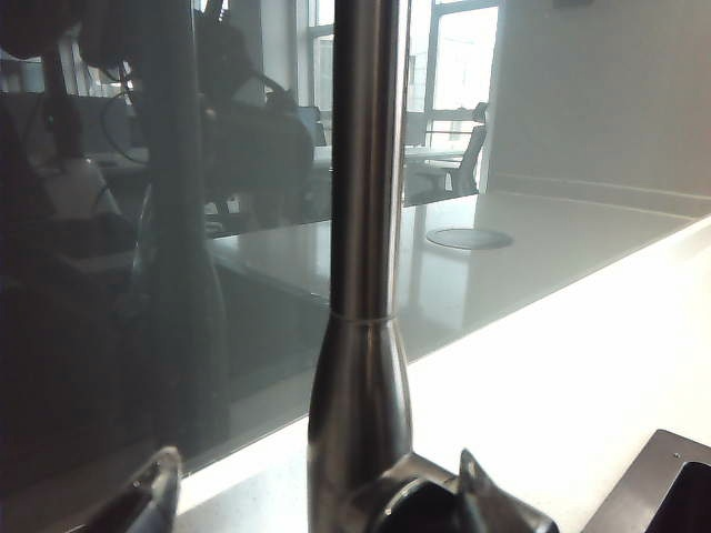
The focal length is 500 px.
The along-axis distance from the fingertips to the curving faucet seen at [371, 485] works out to 5.6 centimeters.
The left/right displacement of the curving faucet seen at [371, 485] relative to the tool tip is 1.1 centimeters right.
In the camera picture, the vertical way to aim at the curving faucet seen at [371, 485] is down.
